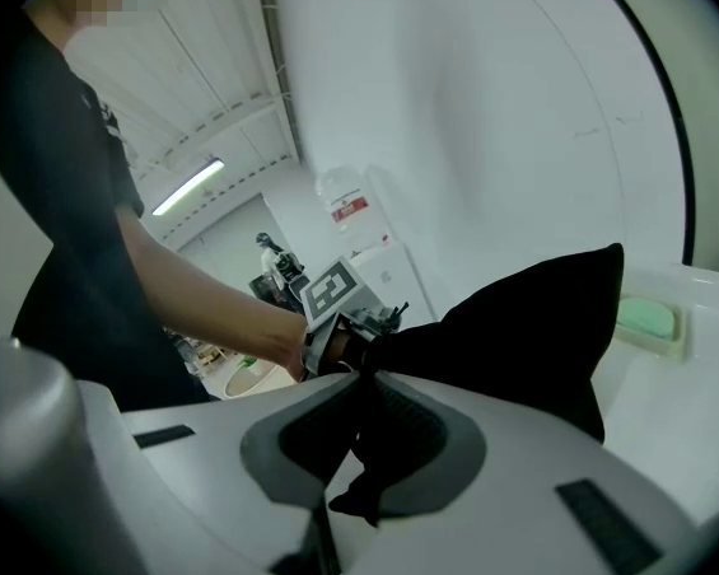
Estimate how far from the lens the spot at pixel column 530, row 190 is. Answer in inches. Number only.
10.2
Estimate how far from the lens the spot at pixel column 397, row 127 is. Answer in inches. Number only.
20.0
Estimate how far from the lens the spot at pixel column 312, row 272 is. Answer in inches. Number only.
153.1
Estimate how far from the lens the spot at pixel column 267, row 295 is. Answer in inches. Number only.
128.2
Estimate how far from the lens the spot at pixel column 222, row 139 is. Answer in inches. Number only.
72.5
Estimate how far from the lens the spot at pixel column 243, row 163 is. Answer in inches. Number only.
108.2
